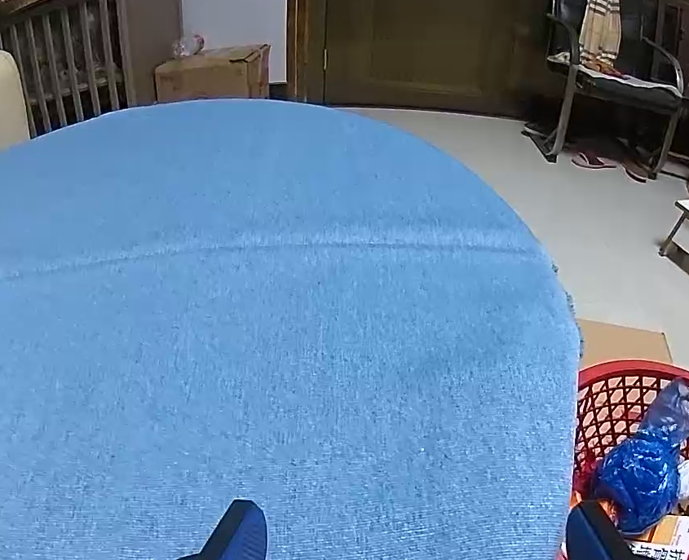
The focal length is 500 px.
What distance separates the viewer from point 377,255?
362 millimetres

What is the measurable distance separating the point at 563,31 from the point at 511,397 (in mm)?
2430

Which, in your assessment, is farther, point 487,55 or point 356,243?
point 487,55

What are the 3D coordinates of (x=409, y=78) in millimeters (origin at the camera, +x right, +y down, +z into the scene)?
(318, -1107, 2565)

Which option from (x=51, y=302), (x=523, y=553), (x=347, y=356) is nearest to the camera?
(x=523, y=553)

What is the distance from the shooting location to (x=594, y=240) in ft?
5.22

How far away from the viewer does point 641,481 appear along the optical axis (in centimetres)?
28.2

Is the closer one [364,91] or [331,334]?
[331,334]

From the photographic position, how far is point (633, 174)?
6.901 ft

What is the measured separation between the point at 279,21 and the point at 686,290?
223.6cm

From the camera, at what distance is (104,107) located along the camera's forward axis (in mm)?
1971

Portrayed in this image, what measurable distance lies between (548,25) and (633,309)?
5.668 feet

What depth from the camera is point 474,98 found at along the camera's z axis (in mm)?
2590

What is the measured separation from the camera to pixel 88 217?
1.432ft

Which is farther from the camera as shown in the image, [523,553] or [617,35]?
[617,35]

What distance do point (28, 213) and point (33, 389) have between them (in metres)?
0.28

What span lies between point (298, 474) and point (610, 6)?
2.65 meters

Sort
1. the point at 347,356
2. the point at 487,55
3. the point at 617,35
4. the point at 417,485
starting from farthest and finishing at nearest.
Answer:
the point at 487,55 → the point at 617,35 → the point at 347,356 → the point at 417,485

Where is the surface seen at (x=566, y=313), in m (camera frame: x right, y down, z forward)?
(0.151, 0.019, 0.321)

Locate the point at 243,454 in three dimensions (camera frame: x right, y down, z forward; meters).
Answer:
(-0.051, 0.082, 0.229)

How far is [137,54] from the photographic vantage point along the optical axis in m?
1.92

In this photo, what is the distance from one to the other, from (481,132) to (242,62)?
1192 millimetres

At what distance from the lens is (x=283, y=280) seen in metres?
0.34
